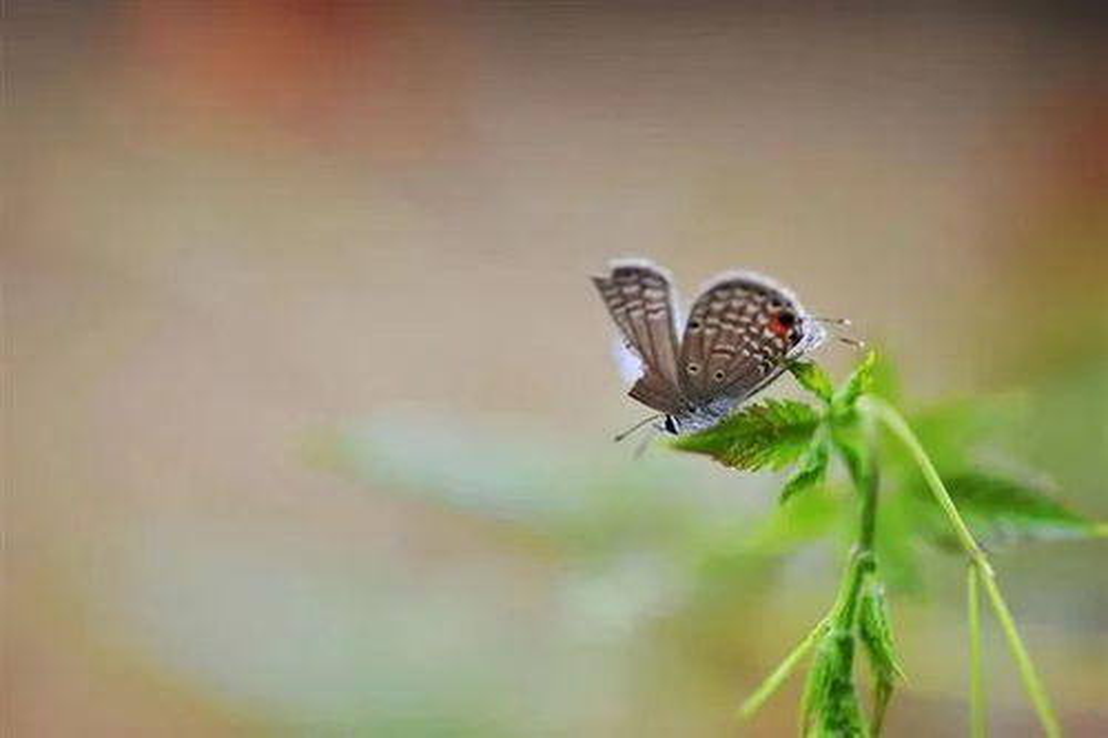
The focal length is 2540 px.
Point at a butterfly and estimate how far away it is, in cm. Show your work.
Pixel: (708, 344)
Endpoints: (617, 326), (814, 349)
Span in pixels = sqrt((814 - 617)**2 + (349 - 326)**2) = 198 px
True span ~ 1.8 cm
Depth = focal length * true span / span in pixels = 2540 * 1.8 / 198 = 23.1 cm
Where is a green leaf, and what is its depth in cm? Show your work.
Pixel: (756, 435)
Endpoints: (676, 448), (818, 424)
Span in pixels = sqrt((818 - 676)**2 + (448 - 424)**2) = 144 px
True span ~ 1.3 cm
Depth = focal length * true span / span in pixels = 2540 * 1.3 / 144 = 22.9 cm
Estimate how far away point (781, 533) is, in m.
0.295
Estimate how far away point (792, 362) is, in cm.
23.0
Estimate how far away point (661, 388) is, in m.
0.231
